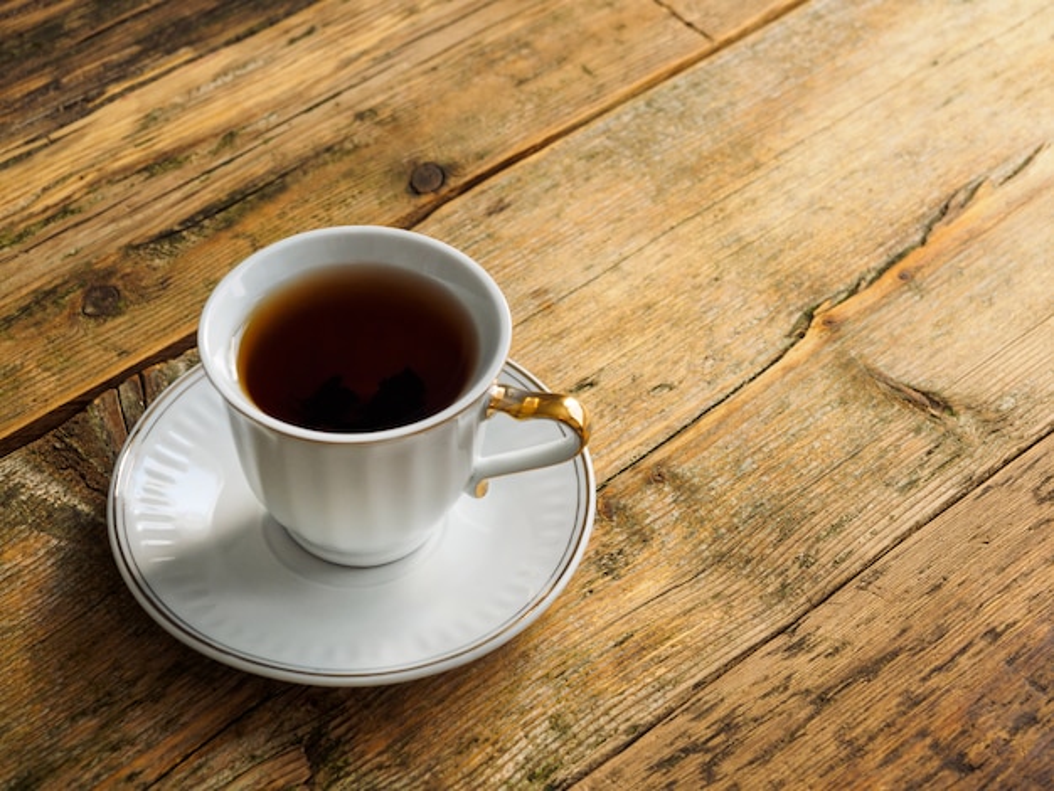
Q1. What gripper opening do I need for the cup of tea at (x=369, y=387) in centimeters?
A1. 9.2

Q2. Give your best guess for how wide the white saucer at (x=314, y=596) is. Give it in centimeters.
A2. 13.4

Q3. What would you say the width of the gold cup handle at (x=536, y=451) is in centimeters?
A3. 2.7

